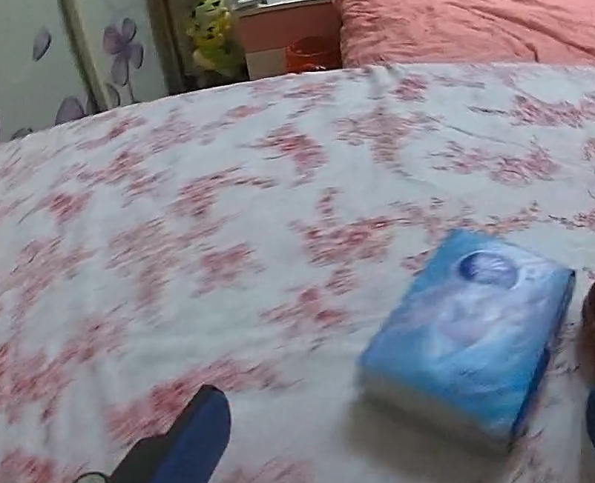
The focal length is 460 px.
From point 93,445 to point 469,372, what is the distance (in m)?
0.137

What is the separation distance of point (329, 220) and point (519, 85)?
0.628 feet

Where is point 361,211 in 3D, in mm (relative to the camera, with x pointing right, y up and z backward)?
(30, 14, -213)

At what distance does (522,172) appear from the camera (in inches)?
8.42

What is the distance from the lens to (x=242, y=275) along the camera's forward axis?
0.645 feet

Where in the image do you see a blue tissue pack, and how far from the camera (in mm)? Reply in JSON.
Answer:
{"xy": [466, 341], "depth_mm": 125}

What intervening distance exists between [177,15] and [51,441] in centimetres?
218.3

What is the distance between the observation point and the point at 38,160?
345 millimetres

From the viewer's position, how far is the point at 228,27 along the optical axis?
1.879 m

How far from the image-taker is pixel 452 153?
23.5 centimetres

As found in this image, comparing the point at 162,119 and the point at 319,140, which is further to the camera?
the point at 162,119

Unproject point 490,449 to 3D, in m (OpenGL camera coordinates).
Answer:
(0.056, -0.063, -0.118)

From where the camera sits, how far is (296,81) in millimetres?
341

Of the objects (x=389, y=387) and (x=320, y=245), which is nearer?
(x=389, y=387)

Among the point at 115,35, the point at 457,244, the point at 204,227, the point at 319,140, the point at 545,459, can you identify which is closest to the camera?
the point at 545,459

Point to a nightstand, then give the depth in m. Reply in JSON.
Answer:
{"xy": [288, 23], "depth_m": 1.749}

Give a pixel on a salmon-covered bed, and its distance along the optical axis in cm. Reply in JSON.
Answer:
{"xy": [562, 15], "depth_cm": 121.7}

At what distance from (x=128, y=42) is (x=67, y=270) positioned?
1.744m

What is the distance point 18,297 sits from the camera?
219mm

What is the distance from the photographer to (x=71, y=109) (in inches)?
51.50
